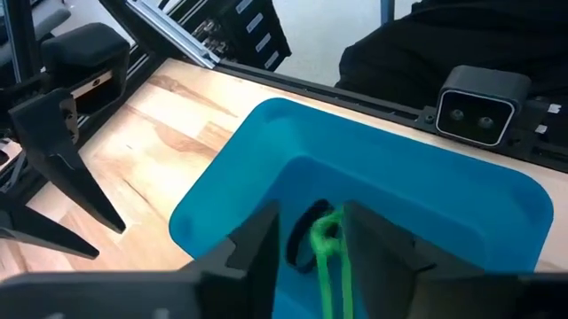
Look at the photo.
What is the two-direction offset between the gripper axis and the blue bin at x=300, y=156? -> Right: 0.2 centimeters and down: 3.0 centimeters
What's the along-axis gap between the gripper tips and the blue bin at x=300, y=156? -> Approximately 15.4 centimeters
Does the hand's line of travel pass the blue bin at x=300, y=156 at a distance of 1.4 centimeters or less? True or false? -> False
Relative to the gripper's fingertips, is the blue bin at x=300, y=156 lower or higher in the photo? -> Higher
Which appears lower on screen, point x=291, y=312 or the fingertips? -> Point x=291, y=312
